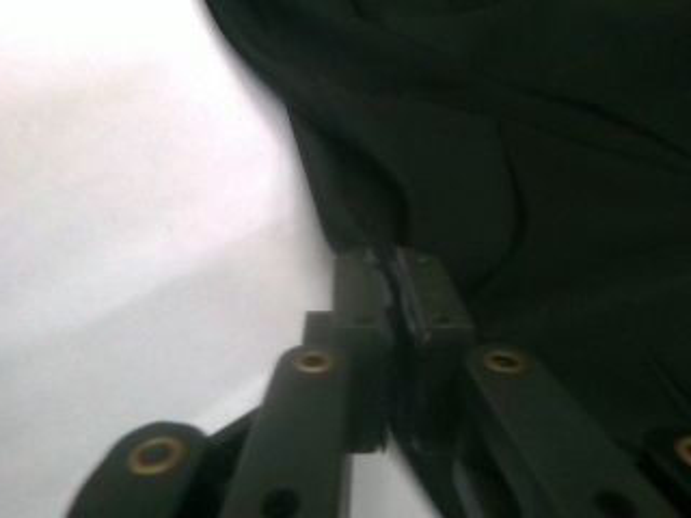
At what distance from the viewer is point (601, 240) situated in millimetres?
170

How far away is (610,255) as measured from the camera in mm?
169

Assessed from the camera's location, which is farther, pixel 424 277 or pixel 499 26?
pixel 499 26

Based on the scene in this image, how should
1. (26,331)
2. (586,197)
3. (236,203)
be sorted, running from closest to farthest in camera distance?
(26,331)
(236,203)
(586,197)

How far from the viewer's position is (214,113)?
0.506 feet

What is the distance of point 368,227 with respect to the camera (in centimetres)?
13.2

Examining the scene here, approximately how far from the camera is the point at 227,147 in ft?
0.494

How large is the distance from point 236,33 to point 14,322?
4.62 inches

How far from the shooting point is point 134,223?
13.3cm

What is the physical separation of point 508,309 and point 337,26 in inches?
4.45

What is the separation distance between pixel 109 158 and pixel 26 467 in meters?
0.084

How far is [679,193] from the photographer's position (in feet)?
0.637

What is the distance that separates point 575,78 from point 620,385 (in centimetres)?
12.8

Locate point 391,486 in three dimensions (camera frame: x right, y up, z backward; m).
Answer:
(0.011, -0.054, -0.110)

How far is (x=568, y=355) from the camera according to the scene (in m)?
0.147

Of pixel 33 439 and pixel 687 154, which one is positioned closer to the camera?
pixel 33 439

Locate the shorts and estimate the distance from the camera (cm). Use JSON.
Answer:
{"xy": [581, 162], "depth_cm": 18.4}

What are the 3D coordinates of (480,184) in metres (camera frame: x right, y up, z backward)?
(0.047, 0.026, -0.164)
